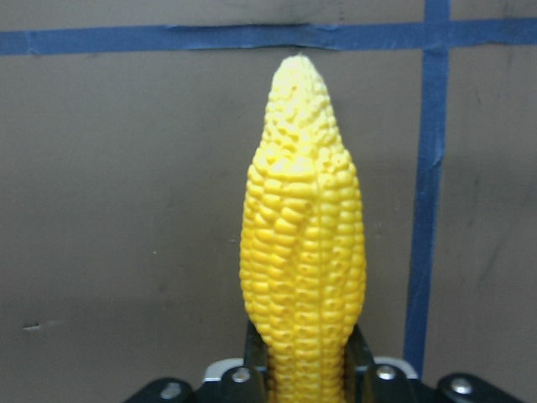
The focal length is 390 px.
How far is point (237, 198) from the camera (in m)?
0.178
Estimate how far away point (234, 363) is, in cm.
12.7
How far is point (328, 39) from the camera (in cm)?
16.0
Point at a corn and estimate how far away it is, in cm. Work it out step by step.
Location: (303, 256)
Edges: (242, 229), (362, 229)
Size in the image = 362 - 242 = 120 px
True size ~ 4.0 cm
Distance from the camera = focal length * true size / size in the image = 390 * 4.0 / 120 = 13.0 cm
